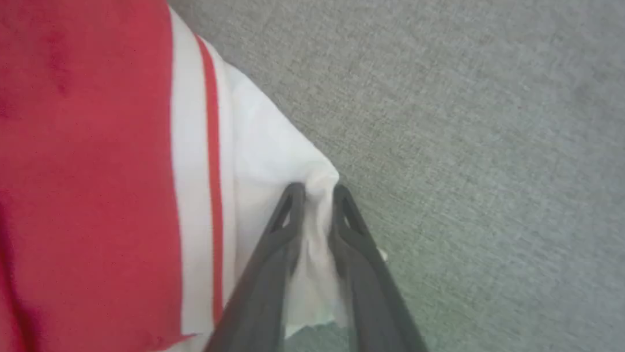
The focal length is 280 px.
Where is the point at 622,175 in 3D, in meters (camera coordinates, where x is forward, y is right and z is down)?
(0.100, 0.111, 0.000)

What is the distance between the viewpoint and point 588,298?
0.323ft

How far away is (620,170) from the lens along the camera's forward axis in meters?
0.100

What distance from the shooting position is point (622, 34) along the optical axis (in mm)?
101

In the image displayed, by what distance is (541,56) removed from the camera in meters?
0.099

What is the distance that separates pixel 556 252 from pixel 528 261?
0.011 m

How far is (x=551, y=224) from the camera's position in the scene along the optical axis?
0.320ft

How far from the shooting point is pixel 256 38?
9.2cm

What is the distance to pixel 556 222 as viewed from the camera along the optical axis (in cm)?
9.8

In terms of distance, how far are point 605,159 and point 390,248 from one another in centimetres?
8.4

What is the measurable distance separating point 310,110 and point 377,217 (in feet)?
0.137

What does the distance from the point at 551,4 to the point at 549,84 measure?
0.100ft

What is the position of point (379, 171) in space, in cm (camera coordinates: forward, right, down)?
(9.5, 2.2, -0.2)

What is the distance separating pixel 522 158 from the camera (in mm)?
97
